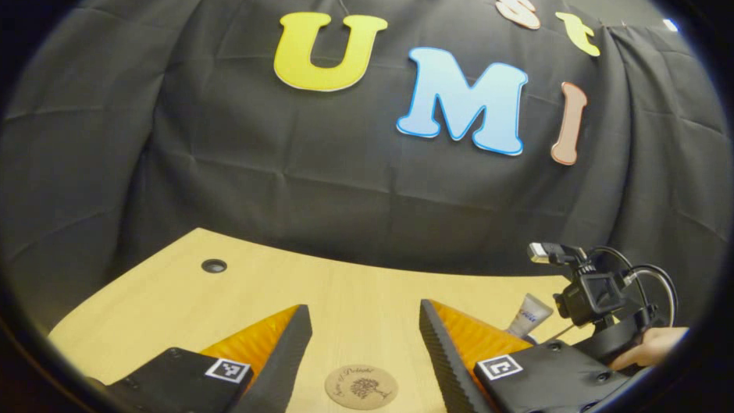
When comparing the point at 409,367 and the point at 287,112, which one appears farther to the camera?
the point at 287,112

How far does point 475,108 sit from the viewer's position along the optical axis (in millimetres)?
697

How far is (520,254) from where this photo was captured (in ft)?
2.662

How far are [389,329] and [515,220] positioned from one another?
659mm

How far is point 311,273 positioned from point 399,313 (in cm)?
23.1

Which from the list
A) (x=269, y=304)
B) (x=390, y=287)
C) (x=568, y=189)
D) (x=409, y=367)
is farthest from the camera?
(x=568, y=189)

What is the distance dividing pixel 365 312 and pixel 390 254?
39.4 cm

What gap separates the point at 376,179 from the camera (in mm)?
764

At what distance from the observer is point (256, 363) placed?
0.079 m

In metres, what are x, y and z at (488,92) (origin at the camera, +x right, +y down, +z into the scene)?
(0.412, -0.426, 0.675)

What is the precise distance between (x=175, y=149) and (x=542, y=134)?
1327 millimetres

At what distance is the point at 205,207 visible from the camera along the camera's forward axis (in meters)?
0.735

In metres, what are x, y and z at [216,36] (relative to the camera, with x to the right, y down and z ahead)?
(-0.581, -0.725, 0.589)

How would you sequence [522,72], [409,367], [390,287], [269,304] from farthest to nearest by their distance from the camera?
[522,72] → [390,287] → [269,304] → [409,367]

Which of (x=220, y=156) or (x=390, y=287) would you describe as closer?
(x=390, y=287)

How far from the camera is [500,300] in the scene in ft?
1.695

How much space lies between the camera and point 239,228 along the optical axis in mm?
763

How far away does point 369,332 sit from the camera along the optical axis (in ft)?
1.214

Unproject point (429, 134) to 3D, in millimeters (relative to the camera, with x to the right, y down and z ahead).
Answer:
(201, -256, 737)

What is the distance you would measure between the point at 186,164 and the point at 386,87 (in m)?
0.754

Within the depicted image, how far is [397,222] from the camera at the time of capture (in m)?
0.792

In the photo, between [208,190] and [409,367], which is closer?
[409,367]

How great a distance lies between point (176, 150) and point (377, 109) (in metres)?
0.732
